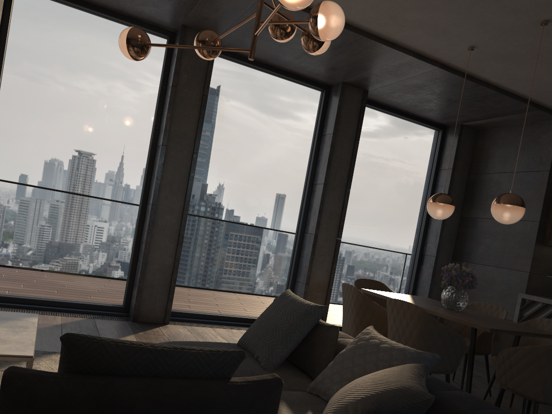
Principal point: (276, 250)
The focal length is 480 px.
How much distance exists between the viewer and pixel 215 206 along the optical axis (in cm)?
536

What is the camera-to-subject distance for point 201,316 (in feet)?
17.7

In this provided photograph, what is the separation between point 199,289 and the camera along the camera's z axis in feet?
17.7

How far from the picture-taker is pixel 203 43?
10.3 feet

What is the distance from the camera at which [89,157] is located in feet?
15.6

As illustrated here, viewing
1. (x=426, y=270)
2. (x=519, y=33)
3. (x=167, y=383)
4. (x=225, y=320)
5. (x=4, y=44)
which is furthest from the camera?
(x=426, y=270)

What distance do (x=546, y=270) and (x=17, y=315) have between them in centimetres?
551

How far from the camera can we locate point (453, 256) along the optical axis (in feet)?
21.6

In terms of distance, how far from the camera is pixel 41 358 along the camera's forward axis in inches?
127

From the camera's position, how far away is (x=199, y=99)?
4.89 metres

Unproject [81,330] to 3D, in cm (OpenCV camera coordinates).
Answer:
(-170, 70, 416)

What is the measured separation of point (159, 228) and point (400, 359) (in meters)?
3.31

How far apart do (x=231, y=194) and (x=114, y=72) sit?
173 centimetres

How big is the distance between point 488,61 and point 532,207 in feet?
6.59

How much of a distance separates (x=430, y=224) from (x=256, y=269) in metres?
2.61

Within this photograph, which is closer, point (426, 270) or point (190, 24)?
point (190, 24)

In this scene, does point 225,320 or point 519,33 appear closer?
point 519,33

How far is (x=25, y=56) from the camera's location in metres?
4.43

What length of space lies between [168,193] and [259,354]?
8.61 feet

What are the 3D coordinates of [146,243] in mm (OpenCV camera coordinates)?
(-1300, -73, 4795)

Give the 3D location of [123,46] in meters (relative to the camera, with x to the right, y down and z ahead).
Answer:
(-0.90, -1.20, 2.80)

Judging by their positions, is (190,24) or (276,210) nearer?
(190,24)

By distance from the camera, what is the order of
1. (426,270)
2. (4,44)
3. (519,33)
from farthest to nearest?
(426,270) > (4,44) > (519,33)
